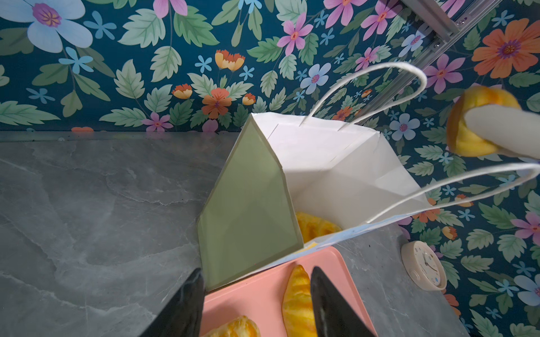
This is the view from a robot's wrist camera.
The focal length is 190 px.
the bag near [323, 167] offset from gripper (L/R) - 4.4 inches to the right
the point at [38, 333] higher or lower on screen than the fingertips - lower
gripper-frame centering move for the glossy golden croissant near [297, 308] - 2.7 inches to the right, 9.9 inches down
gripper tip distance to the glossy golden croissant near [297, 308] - 11.4 inches
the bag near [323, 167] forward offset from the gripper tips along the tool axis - 8.8 inches
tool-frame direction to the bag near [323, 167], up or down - down
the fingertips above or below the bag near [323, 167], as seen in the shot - below
